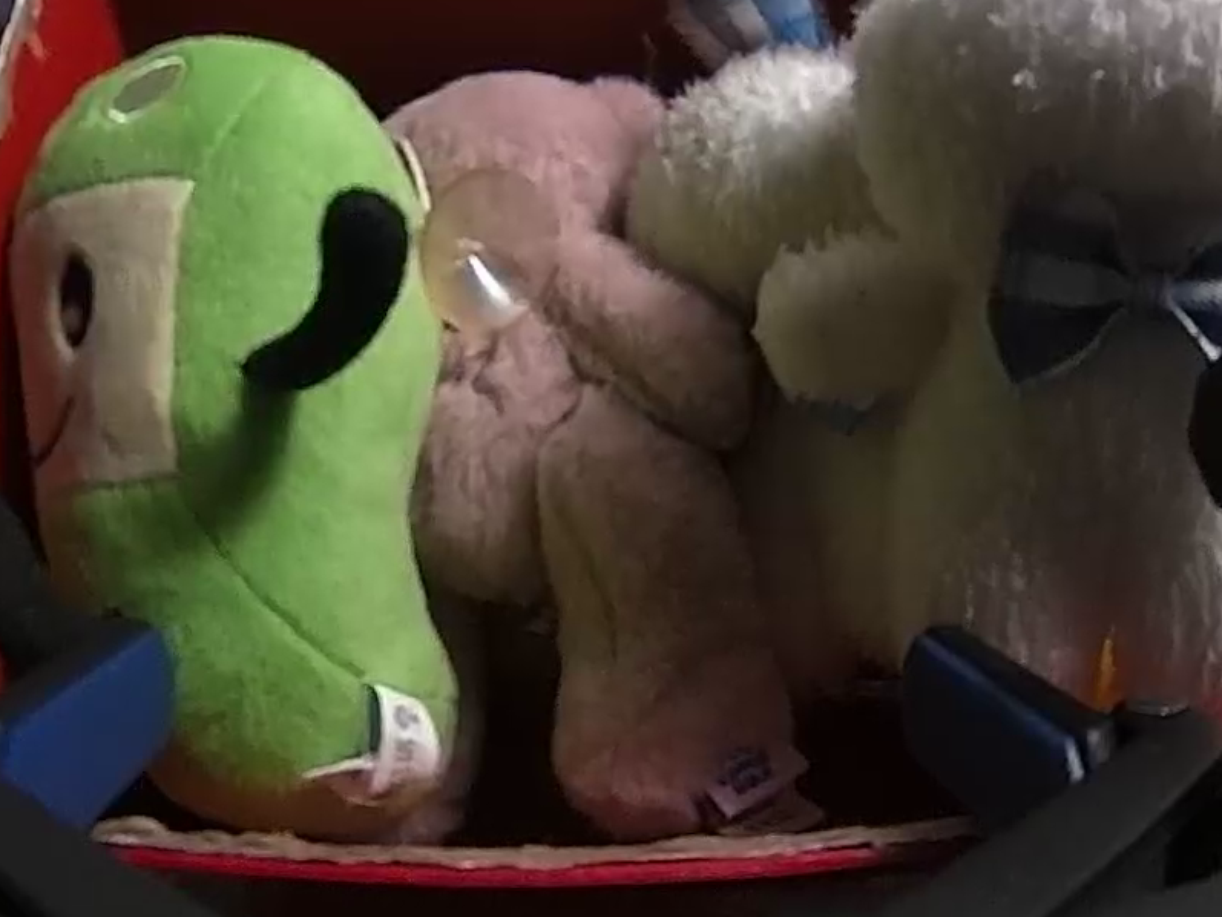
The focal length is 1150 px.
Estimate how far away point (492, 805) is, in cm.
18.9
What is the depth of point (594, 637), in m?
0.182
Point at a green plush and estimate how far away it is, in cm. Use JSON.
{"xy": [224, 322], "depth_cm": 15.3}
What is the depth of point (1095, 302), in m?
0.127
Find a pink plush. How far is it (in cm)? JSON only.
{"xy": [574, 482], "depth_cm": 18.3}
